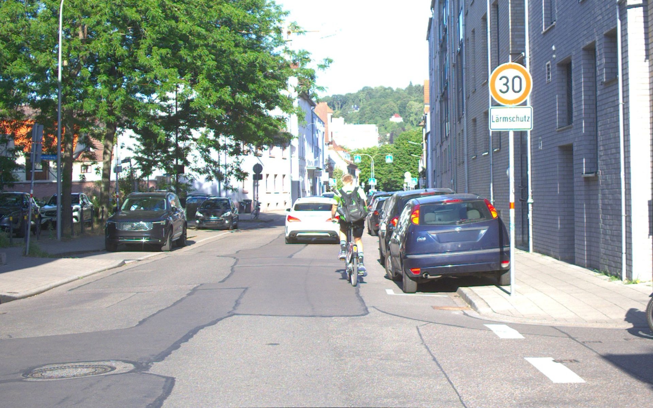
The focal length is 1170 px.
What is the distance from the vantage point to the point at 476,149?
41107mm

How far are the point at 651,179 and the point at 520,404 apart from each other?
995cm

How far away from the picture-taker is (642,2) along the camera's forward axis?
17.2 metres

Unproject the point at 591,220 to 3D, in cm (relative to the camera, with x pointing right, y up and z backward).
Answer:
(472, -36, -2059)

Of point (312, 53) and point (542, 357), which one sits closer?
point (542, 357)

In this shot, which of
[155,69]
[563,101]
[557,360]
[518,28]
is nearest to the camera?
[557,360]

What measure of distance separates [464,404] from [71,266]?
59.3 ft

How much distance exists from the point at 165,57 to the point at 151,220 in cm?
778

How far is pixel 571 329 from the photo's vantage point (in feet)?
42.0

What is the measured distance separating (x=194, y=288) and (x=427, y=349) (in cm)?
822

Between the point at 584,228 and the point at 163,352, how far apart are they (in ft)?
41.3

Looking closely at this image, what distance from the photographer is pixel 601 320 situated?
13.4m

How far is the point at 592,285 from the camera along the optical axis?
17.6 meters

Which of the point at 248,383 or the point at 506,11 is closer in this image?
the point at 248,383

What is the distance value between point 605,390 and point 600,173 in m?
12.5

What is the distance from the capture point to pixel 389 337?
11792 millimetres

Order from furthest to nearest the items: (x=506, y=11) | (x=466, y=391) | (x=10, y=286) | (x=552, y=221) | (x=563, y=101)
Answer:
(x=506, y=11) > (x=552, y=221) > (x=563, y=101) > (x=10, y=286) > (x=466, y=391)

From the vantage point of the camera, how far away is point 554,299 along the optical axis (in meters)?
15.7

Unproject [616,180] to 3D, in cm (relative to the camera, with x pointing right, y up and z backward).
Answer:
(469, 32, -1869)

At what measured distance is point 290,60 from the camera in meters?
45.0

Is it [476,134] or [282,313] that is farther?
[476,134]

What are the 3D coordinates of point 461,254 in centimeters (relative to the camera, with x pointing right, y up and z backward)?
(201, -81, -1719)

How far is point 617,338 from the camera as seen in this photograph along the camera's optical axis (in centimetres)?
1178
